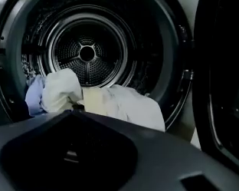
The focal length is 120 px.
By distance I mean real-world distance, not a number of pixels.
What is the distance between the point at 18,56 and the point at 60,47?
477 mm

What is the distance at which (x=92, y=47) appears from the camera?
65.1 cm

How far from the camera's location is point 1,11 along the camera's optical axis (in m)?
0.11

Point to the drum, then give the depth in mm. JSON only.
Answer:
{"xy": [86, 51], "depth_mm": 647}

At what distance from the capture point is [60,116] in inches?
3.84

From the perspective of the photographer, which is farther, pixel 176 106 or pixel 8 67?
pixel 176 106

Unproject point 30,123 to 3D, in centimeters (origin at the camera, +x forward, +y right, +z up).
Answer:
(7.2, -6.3, -2.6)

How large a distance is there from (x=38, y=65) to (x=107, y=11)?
0.53 metres

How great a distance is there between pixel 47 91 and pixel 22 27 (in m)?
0.16

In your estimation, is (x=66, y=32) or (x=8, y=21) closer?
(x=8, y=21)

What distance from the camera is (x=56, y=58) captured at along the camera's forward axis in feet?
1.95

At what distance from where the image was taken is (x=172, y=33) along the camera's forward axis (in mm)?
272

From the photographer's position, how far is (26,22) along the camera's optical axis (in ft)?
0.52

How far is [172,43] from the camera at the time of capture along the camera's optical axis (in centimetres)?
28.2

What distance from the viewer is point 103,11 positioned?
22.54 inches

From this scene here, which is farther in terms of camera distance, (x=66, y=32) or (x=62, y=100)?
(x=66, y=32)

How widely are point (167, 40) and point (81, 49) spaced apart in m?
0.51

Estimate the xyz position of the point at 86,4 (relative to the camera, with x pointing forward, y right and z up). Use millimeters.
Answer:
(519, -153, 515)
